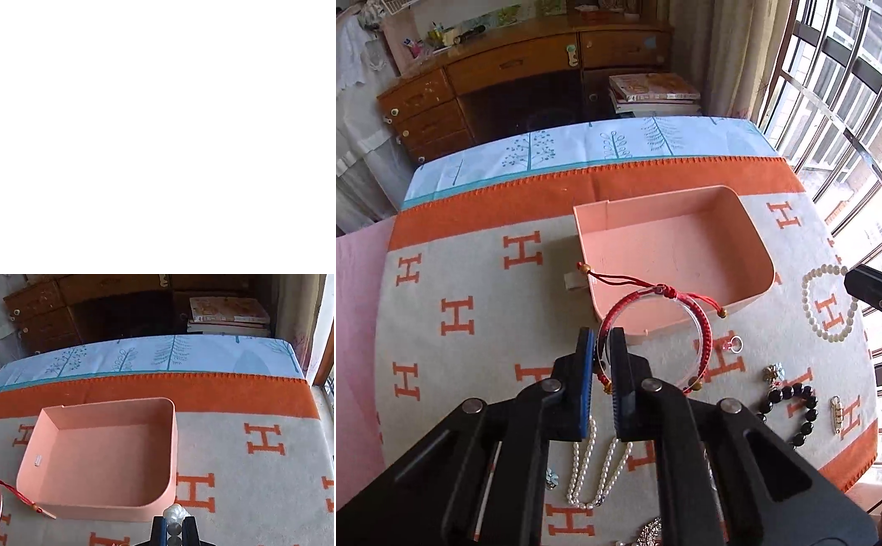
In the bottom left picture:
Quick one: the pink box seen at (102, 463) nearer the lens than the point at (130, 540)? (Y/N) N
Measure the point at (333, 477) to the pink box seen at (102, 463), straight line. The distance is about 28.1 cm.
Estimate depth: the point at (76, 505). I'd estimate 19.8 cm.
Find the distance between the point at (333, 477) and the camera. I'd estimate 22.8 cm.
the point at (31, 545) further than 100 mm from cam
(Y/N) Y
